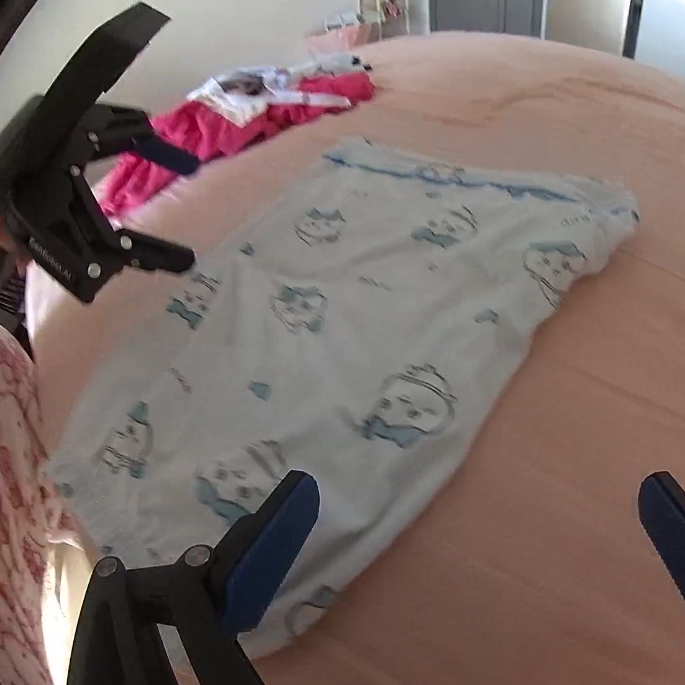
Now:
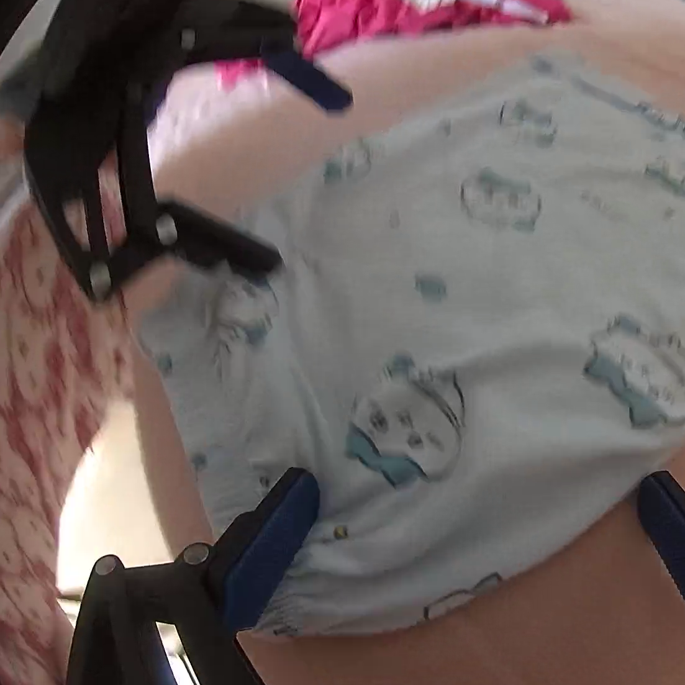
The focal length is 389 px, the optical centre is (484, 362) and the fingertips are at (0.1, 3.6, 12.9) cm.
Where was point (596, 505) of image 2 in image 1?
[397, 523]
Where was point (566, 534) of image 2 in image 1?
[378, 549]
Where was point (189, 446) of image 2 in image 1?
[98, 541]
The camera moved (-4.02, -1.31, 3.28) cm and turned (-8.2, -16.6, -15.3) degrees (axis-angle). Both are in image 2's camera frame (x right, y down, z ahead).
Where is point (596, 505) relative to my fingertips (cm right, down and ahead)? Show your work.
In image 1: (397, 523)
Lens distortion: too large to triangulate
Depth by eye ≈ 11.6 cm
Right of the camera ≈ 3.6 cm
Down from the camera ≈ 4.7 cm
From the fingertips = (right, down, depth) - fingertips = (3.6, 4.7, 11.6) - (0.1, 3.6, 12.9) = (3.5, 1.1, -1.3) cm
Is that point where the fingertips would close? maybe
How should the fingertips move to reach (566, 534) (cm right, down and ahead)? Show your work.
In image 1: (378, 549)
Lens distortion: too large to triangulate
Depth by eye ≈ 11.2 cm
Right of the camera ≈ 2.6 cm
Down from the camera ≈ 5.4 cm
From the fingertips = (right, down, depth) - fingertips = (2.6, 5.4, 11.2) - (0.1, 3.6, 12.9) = (2.5, 1.8, -1.7) cm
Is that point where the fingertips would close? maybe
